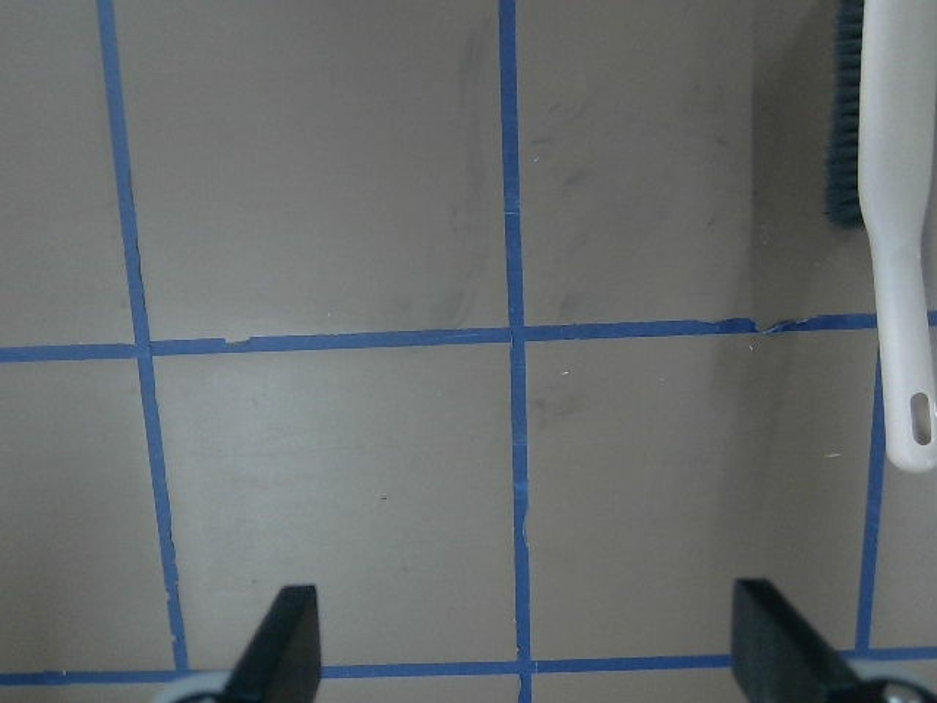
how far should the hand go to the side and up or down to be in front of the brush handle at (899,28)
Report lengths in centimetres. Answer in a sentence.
Jog 21.2 centimetres right and 20.9 centimetres up.
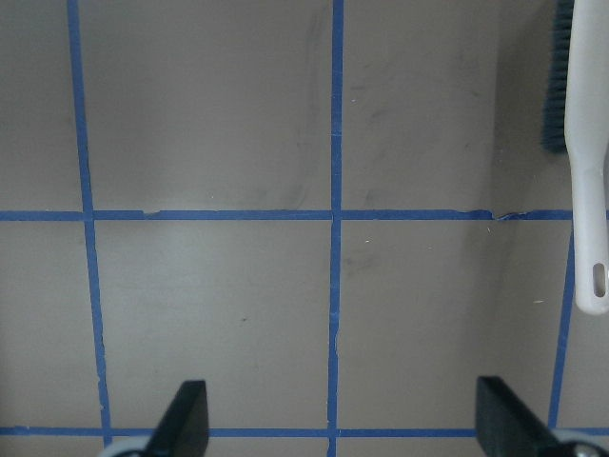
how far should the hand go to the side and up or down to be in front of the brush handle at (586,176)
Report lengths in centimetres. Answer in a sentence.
Jog 22.2 centimetres right and 8.2 centimetres up.
